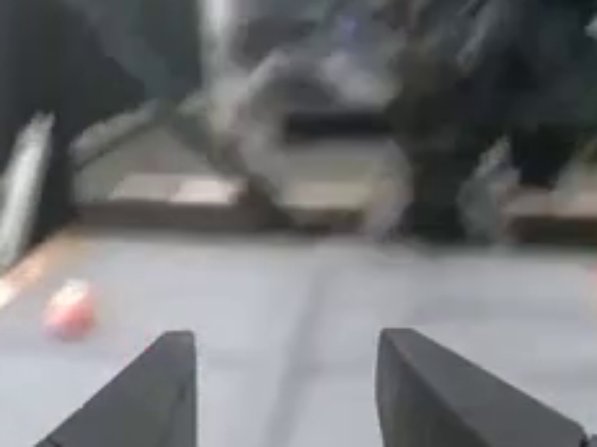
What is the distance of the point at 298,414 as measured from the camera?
482mm

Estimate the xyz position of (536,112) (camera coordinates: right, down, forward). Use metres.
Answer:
(0.134, -0.064, 0.495)

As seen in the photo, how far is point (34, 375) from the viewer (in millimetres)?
518

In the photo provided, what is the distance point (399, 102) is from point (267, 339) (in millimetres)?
274

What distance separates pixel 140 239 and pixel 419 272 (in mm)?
258

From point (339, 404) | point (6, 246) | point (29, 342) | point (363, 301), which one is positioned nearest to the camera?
point (339, 404)

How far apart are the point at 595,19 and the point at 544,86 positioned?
0.063 metres

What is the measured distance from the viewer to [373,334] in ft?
1.916

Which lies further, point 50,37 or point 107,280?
point 50,37

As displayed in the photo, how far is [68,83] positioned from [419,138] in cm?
32.5

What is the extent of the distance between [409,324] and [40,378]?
25.7cm

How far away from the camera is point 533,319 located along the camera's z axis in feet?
2.006

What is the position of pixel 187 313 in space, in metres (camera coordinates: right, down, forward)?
(-0.083, 0.066, 0.613)

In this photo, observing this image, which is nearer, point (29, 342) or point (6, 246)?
point (29, 342)

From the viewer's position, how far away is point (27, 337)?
57.0 cm

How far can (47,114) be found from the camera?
76.5 cm

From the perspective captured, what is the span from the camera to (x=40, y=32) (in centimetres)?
74.5

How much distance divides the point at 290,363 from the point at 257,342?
0.037 m

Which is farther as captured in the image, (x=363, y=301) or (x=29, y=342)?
(x=363, y=301)

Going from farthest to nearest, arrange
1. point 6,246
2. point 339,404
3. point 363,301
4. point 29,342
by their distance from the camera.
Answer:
1. point 6,246
2. point 363,301
3. point 29,342
4. point 339,404

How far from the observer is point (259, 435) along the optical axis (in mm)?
460

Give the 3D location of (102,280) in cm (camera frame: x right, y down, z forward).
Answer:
(-16.2, 4.6, 67.3)

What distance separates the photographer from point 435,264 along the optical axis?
716 millimetres
